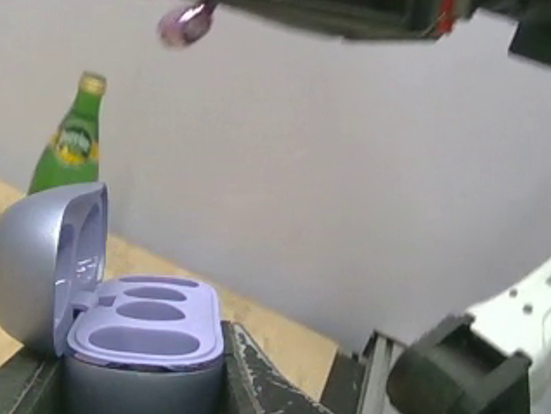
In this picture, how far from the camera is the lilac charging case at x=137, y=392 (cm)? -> Looks like 10.3 cm.
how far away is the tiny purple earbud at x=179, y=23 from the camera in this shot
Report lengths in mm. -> The camera is 215 mm from the tiny purple earbud at x=179, y=23.
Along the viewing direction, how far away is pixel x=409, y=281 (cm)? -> Estimated at 77.8 cm.
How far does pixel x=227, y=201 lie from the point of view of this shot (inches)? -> Maybe 31.6 in.
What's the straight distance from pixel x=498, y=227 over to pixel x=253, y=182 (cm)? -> Roughly 26.7 cm in a straight line.
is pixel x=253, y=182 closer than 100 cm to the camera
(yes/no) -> yes
